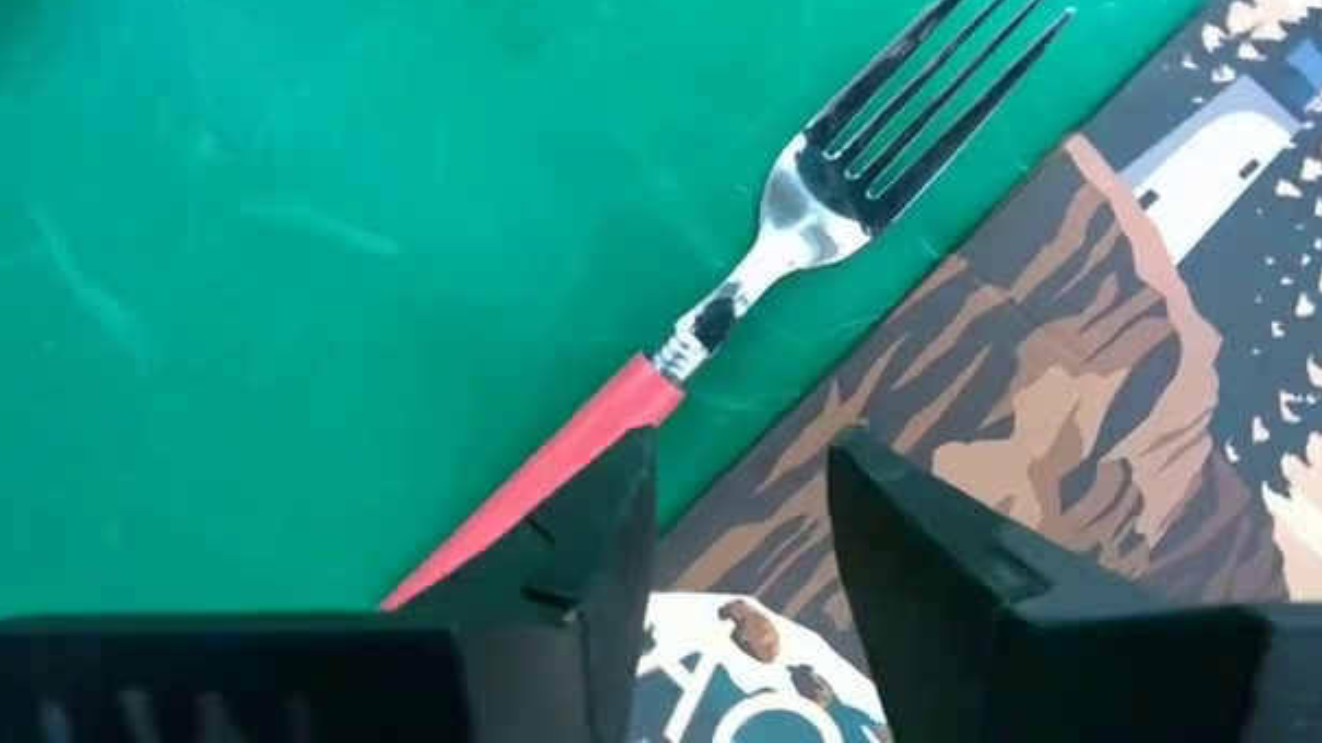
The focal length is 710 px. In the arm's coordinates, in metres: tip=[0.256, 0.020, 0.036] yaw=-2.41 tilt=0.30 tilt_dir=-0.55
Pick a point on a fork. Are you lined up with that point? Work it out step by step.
Fork: at (759, 285)
Going straight down, the gripper lands at: (758, 421)
Error right in the image ≈ 0.000 m
Error up in the image ≈ 0.028 m
Image right, in the arm's axes = (cos(yaw), sin(yaw)) = (cos(-2.41), sin(-2.41)) = (-0.744, -0.668)
Image up, in the arm's axes = (-sin(yaw), cos(yaw)) = (0.668, -0.744)
Move = error right × image right + error up × image up = 0.000 × (-0.744, -0.668) + 0.028 × (0.668, -0.744) = (0.019, -0.021) m
Goal = tip + move = (0.256, 0.020) + (0.019, -0.021) = (0.275, -0.001) m
Length of the move = √(0.019² + (-0.021)²) = 0.028 m
Lined up (within 0.02 m)? 0.028 ≥ 0.02, so no
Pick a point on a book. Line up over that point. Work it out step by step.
Book: at (1089, 350)
Going straight down, the gripper lands at: (758, 421)
Error right in the image ≈ 0.065 m
Error up in the image ≈ 0.016 m
Image right, in the arm's axes = (cos(yaw), sin(yaw)) = (cos(-2.41), sin(-2.41)) = (-0.744, -0.668)
Image up, in the arm's axes = (-sin(yaw), cos(yaw)) = (0.668, -0.744)
Move = error right × image right + error up × image up = 0.065 × (-0.744, -0.668) + 0.016 × (0.668, -0.744) = (-0.038, -0.055) m
Goal = tip + move = (0.256, 0.020) + (-0.038, -0.055) = (0.218, -0.035) m
Length of the move = √((-0.038)² + (-0.055)²) = 0.067 m
Lined up already (within 0.02 m)? 0.067 ≥ 0.02, so no
